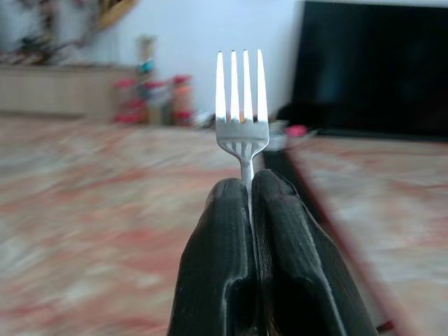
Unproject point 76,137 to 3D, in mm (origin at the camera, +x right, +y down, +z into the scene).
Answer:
(-433, -88, 824)

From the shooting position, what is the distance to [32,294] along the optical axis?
0.880 ft

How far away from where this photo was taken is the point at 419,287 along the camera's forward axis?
30.0cm

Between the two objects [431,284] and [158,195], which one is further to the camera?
[158,195]

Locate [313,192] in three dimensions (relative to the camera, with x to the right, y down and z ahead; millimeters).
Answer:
(166, 47, 528)

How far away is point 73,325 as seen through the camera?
0.787 ft

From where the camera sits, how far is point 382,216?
0.443m

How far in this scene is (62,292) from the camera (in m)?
0.273

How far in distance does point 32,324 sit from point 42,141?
2.236ft

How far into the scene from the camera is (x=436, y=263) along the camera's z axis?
33.7 cm

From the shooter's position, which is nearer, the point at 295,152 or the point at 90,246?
the point at 90,246

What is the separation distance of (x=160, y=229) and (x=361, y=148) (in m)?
0.698

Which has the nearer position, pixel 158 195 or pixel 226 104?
pixel 226 104

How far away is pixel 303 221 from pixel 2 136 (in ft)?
3.269

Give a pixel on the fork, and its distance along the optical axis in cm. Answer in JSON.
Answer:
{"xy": [242, 131], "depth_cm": 12.7}

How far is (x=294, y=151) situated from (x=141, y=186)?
1.492 feet

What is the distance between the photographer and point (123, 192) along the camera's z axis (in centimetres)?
47.9

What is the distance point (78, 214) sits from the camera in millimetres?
410
